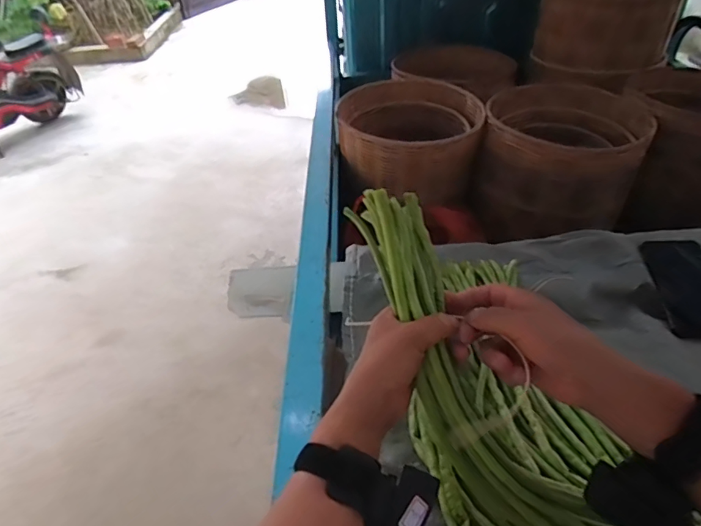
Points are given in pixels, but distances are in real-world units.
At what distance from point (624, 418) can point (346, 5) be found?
1.48m

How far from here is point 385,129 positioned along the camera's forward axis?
4.229 feet

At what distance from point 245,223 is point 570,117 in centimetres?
159.2

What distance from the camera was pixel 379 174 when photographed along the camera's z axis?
3.403 ft

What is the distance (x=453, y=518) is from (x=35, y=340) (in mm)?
1889

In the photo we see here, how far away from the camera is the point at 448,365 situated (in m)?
0.42

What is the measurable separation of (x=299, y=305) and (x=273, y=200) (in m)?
2.09

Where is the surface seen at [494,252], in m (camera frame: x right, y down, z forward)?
(0.237, -0.020, 0.790)

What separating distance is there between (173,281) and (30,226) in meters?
0.92

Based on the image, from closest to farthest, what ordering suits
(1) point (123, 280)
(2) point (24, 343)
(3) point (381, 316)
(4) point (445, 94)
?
(3) point (381, 316)
(4) point (445, 94)
(2) point (24, 343)
(1) point (123, 280)

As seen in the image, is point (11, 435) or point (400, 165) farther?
point (11, 435)

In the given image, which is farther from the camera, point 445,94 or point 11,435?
point 11,435

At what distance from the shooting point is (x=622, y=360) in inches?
13.80

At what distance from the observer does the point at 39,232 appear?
234.3cm

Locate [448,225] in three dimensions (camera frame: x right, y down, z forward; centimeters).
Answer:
(21.6, -8.5, 104.5)

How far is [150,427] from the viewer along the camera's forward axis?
5.276 feet

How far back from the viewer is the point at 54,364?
1725 mm

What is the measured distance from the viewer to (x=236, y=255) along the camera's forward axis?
2.20m

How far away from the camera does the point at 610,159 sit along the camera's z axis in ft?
3.04

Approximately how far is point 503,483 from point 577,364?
136mm

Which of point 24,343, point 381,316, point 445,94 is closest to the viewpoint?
point 381,316

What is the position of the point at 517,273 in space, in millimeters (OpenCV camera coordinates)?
(254, 14, 732)
